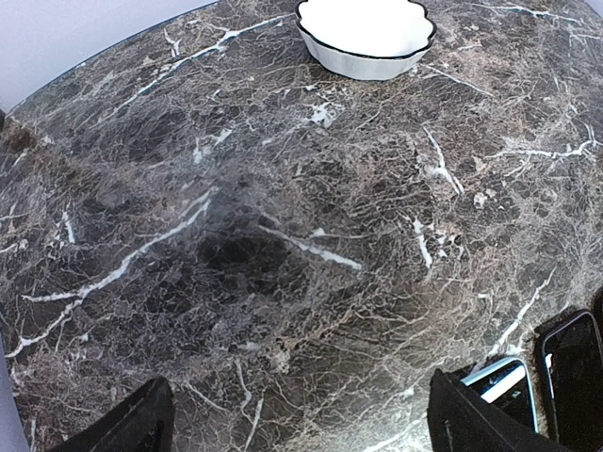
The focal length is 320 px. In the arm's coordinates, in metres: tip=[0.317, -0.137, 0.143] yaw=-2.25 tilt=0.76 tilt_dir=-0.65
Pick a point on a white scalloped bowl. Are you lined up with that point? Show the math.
White scalloped bowl: at (365, 40)
Spot straight below the gripper: (305, 364)
Gap right in the picture ≈ 0.073 m
Gap up in the picture ≈ 0.306 m
Picture right, in the arm's axes = (cos(yaw), sin(yaw)) = (cos(-2.25), sin(-2.25)) = (-0.628, -0.778)
Picture up, in the arm's axes = (-sin(yaw), cos(yaw)) = (0.778, -0.628)
Move = gap right * picture right + gap up * picture up = 0.073 * (-0.628, -0.778) + 0.306 * (0.778, -0.628) = (0.192, -0.249) m
Target = tip + move = (0.317, -0.137) + (0.192, -0.249) = (0.509, -0.386) m
Length of the move = sqrt(0.192^2 + (-0.249)^2) = 0.314 m
Lined up (within 0.02 m)? 0.314 >= 0.02, so no
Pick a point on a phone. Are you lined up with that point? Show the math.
Phone: at (503, 385)
Spot straight below the gripper: (305, 364)
Gap right in the picture ≈ 0.150 m
Gap up in the picture ≈ -0.032 m
Picture right, in the arm's axes = (cos(yaw), sin(yaw)) = (cos(-2.25), sin(-2.25)) = (-0.628, -0.778)
Picture up, in the arm's axes = (-sin(yaw), cos(yaw)) = (0.778, -0.628)
Move = gap right * picture right + gap up * picture up = 0.150 * (-0.628, -0.778) + (-0.032) * (0.778, -0.628) = (-0.119, -0.097) m
Target = tip + move = (0.317, -0.137) + (-0.119, -0.097) = (0.198, -0.234) m
Length of the move = sqrt((-0.119)^2 + (-0.097)^2) = 0.154 m
Lined up (within 0.02 m)? 0.154 >= 0.02, so no
